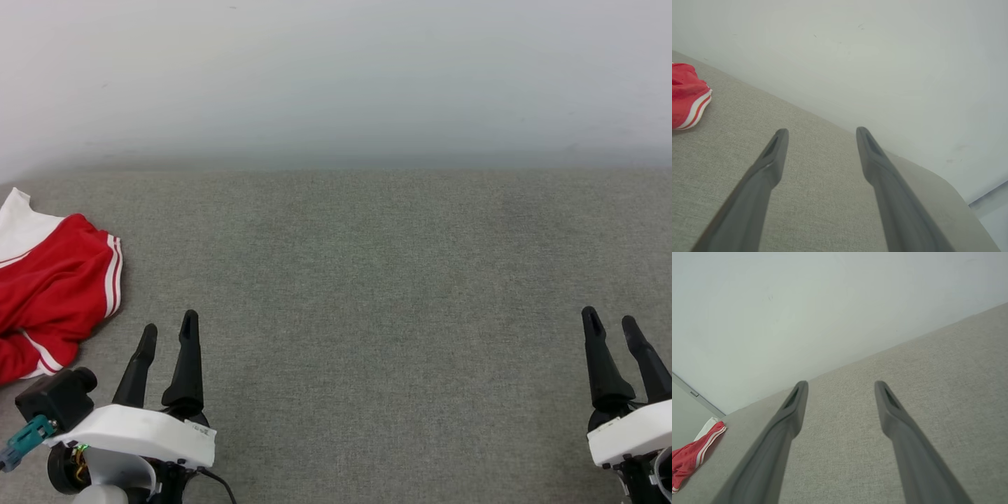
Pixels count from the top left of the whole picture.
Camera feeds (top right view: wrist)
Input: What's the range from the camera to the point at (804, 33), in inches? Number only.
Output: 19.6
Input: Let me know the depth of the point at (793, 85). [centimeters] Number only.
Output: 58.4
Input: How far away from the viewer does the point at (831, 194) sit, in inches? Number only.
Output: 10.9
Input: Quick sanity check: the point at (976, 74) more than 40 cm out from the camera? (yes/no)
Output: Yes
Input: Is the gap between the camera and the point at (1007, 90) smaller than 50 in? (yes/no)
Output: Yes
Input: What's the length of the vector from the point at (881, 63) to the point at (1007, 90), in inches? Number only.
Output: 22.0
